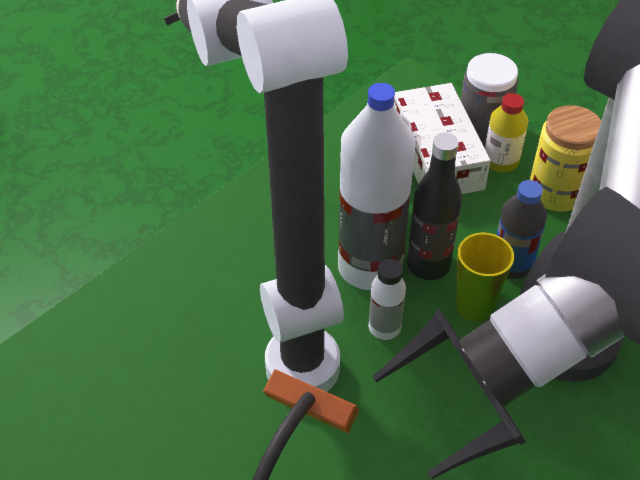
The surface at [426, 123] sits 1.42 m from the camera.
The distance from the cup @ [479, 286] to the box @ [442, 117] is 0.33 m.
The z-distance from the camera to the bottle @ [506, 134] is 1.39 m.
